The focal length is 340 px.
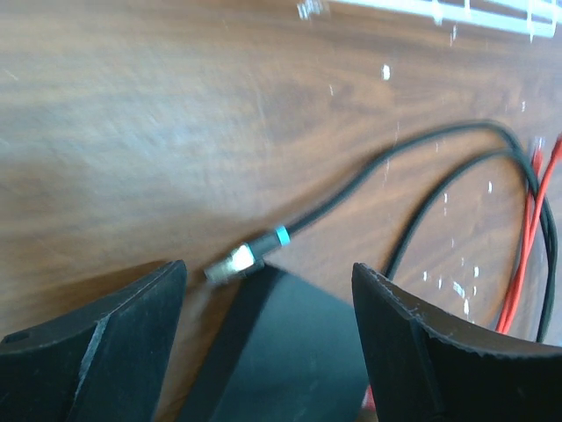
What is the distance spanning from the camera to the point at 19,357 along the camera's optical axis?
2.15 inches

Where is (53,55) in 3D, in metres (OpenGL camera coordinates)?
(-0.084, 0.057, -0.122)

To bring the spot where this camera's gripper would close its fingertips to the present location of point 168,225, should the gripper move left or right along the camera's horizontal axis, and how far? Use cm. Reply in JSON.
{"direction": "left", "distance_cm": 4.4}

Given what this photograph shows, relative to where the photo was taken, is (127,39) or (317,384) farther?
(317,384)

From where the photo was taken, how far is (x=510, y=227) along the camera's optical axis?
1.210 feet

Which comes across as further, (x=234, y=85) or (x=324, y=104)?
(x=324, y=104)

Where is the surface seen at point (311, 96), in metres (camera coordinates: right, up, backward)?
(0.014, 0.066, -0.193)

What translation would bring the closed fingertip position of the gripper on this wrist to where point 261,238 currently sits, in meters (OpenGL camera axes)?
(-0.005, 0.012, -0.027)

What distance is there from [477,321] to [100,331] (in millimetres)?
360

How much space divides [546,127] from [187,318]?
46.4 centimetres

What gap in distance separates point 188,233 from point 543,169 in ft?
1.450

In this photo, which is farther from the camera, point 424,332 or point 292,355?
point 292,355

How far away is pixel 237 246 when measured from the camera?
173 mm

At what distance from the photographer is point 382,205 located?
0.238m

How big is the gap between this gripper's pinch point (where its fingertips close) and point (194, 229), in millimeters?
40

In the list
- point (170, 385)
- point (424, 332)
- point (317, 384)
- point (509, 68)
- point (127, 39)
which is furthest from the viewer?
point (509, 68)

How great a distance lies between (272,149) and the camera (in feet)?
0.593

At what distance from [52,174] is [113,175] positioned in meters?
0.021

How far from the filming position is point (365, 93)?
0.219 metres

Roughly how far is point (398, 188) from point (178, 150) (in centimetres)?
16.0

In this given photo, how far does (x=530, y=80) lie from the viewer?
0.369 m

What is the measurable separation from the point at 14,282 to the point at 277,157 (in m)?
0.124

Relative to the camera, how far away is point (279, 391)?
0.166 m

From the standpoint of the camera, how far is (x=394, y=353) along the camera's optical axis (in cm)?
9.3

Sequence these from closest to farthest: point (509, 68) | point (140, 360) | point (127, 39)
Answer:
1. point (140, 360)
2. point (127, 39)
3. point (509, 68)

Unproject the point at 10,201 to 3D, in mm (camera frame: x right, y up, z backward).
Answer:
(-97, 4, -119)

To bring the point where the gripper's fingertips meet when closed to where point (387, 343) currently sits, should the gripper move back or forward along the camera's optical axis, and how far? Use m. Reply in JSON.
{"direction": "back", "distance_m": 0.050}
